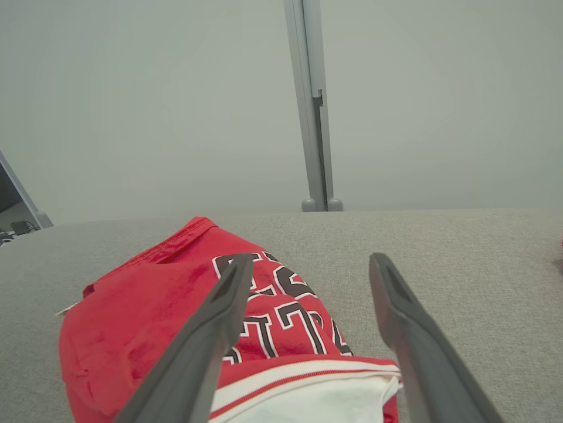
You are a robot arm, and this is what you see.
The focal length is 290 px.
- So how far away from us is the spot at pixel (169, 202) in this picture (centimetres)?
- About 91.5 centimetres from the camera.
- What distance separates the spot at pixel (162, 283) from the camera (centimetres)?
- It's about 26.2 centimetres away.
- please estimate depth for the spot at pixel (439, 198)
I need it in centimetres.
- It's 69.3 centimetres away.
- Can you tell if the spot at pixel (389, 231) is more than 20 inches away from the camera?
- no
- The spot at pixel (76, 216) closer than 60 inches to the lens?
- yes
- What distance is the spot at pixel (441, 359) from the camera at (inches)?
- The spot at pixel (441, 359) sits about 2.3 inches away.
